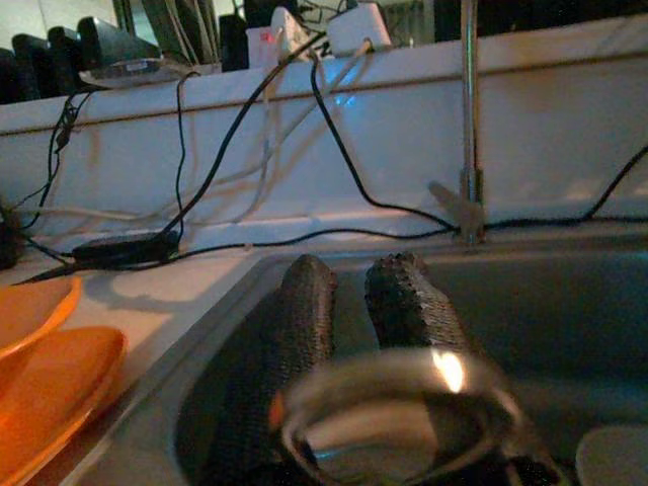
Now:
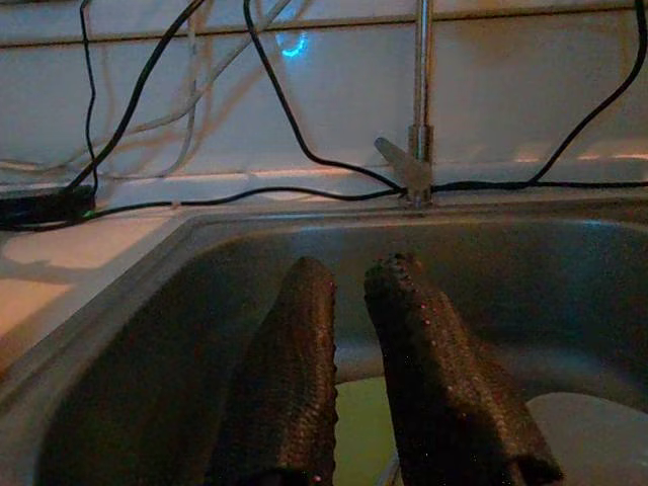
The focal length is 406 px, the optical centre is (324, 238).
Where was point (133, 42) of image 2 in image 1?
[214, 109]
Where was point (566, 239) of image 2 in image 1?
[624, 273]
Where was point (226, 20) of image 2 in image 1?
[295, 88]
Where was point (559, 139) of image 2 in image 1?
[611, 175]
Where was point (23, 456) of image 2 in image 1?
[163, 441]
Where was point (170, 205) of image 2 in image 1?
[244, 246]
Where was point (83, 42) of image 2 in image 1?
[177, 112]
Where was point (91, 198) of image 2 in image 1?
[177, 242]
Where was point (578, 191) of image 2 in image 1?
[636, 226]
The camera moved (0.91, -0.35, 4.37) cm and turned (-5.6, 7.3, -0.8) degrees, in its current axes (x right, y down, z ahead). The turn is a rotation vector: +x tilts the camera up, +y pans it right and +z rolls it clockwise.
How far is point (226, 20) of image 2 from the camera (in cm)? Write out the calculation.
Same point in image 1: (295, 88)
Lens distortion: small
Corrected for the turn = (295, 88) rotated by (5.6, -7.3, 0.8) degrees = (242, 37)
Shift in y = 37 − 20 = 17 px
Pixels from centre = 37 − 238 = -201 px
Depth = (focal length × move down − pixels from centre × move ahead) / shift = (406 × (-0.35) − (-201) × 4.37) / 17 = (-142.1 − (-878.37)) / 17 = 736.27 / 17 = 43.3 cm
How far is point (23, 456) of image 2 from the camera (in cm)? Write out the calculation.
Same point in image 1: (163, 441)
Lens distortion: small
Corrected for the turn = (163, 441) rotated by (5.6, -7.3, 0.8) degrees = (106, 401)
Shift in x = 106 − 23 = 83 px
Pixels from centre = 106 − 324 = -218 px
Depth = (focal length × move right − pixels from centre × move ahead) / shift = (406 × 0.91 − (-218) × 4.37) / 83 = (369.46 − (-952.66)) / 83 = 1322.12 / 83 = 15.9 cm
